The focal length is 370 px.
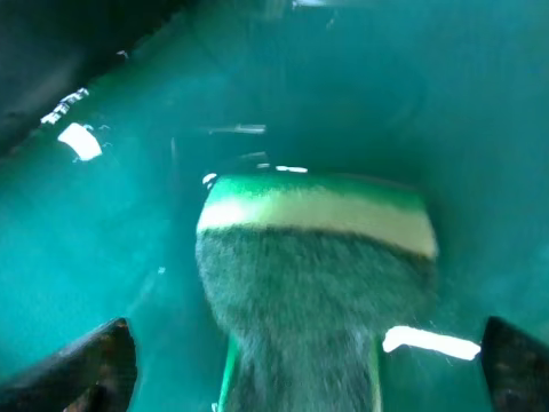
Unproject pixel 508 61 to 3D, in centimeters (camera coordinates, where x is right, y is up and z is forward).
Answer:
(5.8, 3.6, 8.6)

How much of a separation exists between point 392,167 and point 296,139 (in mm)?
27

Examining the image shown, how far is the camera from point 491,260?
0.352ft

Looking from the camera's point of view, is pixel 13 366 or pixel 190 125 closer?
pixel 190 125

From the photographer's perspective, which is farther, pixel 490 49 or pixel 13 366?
pixel 13 366

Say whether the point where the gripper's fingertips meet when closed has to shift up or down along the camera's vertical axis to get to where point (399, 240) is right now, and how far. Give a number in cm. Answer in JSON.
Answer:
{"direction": "up", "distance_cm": 2.6}

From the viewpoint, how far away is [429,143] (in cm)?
9.6

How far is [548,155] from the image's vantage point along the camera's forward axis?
0.093m

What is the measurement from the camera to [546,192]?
0.097 m

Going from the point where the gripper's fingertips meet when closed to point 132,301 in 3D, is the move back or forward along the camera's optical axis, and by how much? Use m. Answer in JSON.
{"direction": "forward", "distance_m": 0.031}

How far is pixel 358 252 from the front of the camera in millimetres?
80

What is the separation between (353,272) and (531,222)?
61 mm

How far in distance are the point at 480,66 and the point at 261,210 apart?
6.5 cm

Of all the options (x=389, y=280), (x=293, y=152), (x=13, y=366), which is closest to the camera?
(x=389, y=280)

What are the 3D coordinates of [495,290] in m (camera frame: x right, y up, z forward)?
(0.070, -0.027, 0.111)

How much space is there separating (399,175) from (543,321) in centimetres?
7.2

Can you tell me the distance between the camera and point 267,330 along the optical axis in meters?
0.090

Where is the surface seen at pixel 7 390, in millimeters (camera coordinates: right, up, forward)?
(-45, -31, 66)

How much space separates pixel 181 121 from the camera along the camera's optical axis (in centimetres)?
10.1

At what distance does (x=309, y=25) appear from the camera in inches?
3.50

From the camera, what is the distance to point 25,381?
68 millimetres

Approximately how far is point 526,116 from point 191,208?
0.311 feet

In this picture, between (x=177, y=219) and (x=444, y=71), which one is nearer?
(x=444, y=71)

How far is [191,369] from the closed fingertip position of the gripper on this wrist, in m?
0.060

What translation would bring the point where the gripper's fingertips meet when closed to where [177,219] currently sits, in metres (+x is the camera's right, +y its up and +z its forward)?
(-0.036, 0.030, 0.018)

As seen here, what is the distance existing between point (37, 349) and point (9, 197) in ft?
0.192

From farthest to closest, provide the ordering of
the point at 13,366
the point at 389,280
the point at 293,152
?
the point at 13,366 > the point at 293,152 > the point at 389,280
